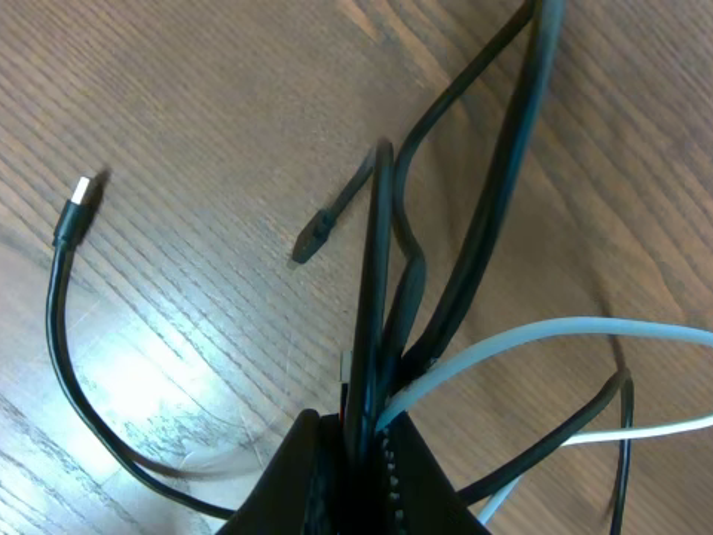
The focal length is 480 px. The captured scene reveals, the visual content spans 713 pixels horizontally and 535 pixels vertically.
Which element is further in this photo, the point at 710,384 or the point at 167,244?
the point at 710,384

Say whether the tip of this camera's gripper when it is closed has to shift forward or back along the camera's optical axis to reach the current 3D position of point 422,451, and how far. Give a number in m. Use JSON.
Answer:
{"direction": "back", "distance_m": 0.018}

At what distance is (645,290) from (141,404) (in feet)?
0.881

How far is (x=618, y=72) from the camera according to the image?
0.254 m

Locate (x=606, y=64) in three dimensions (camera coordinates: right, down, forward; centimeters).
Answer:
(13.2, -10.7, 25.3)

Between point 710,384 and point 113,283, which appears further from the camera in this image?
point 710,384

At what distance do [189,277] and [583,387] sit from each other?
21.3 cm

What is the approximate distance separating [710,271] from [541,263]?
0.099 metres

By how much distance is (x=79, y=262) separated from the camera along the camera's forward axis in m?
0.229

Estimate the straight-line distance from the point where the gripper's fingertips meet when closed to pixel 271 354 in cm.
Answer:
15.1

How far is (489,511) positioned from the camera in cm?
25.4

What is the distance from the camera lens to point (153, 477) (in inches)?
9.31

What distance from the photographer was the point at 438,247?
247mm

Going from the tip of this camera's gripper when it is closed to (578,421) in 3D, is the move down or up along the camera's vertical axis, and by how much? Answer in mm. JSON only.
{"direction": "down", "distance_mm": 48}

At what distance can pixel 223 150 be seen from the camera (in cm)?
23.4

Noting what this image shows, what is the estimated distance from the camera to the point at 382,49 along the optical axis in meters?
0.240

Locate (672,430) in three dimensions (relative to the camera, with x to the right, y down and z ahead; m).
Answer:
(0.175, 0.090, 0.265)

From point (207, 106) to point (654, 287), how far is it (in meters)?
0.252

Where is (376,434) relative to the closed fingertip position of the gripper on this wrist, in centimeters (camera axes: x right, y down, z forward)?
(0.5, -0.5, -1.1)

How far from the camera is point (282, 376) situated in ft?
0.791

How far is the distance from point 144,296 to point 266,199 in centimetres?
7.5

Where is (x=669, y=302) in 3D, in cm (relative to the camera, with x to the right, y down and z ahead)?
(17.1, 1.9, 26.2)

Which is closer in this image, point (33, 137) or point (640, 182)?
point (33, 137)

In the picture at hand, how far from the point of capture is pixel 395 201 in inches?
9.52

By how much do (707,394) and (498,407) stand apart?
12.2 centimetres
